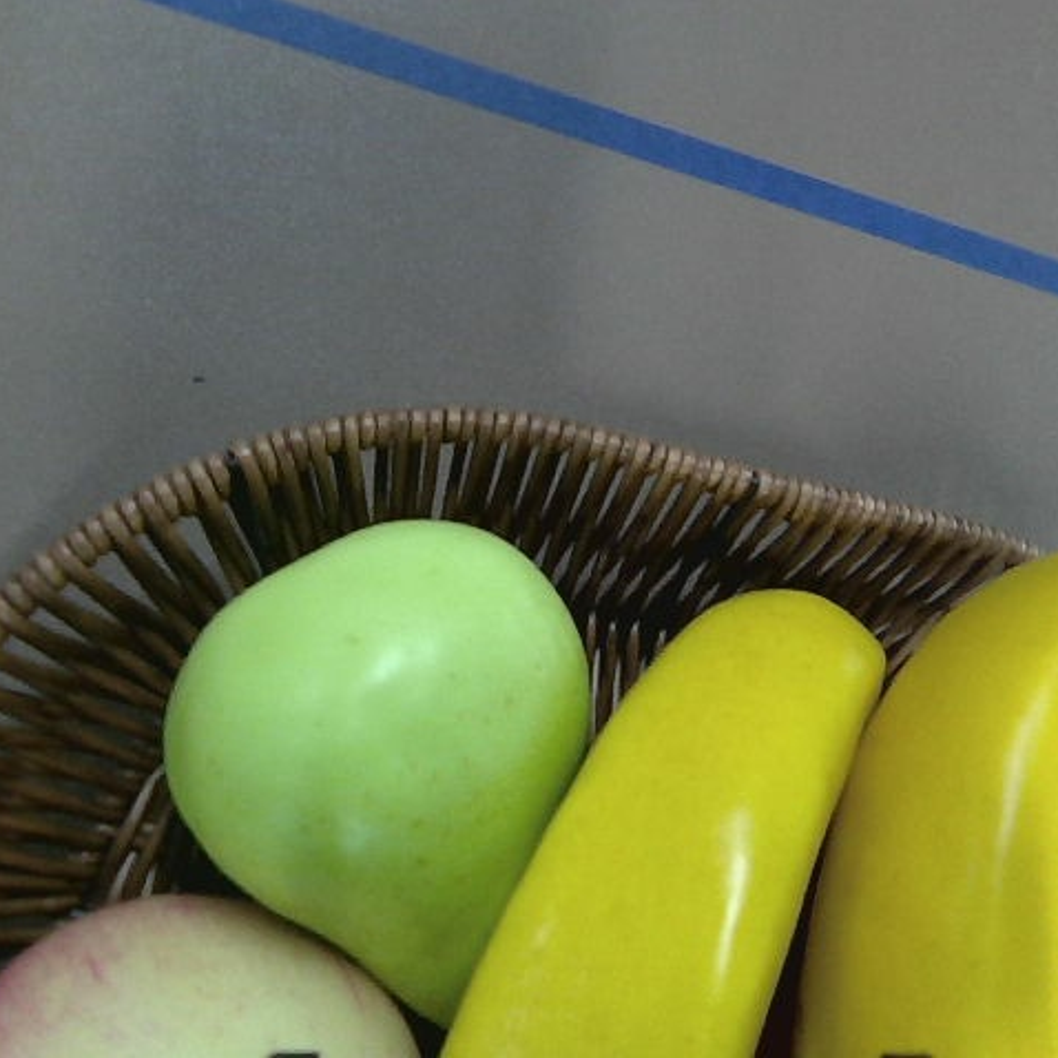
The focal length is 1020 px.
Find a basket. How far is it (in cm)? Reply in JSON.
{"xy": [3, 808], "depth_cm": 18.4}
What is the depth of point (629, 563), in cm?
22.6
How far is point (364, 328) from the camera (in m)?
0.229
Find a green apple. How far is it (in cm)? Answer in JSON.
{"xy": [377, 731], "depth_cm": 15.0}
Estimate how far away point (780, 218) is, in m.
0.262
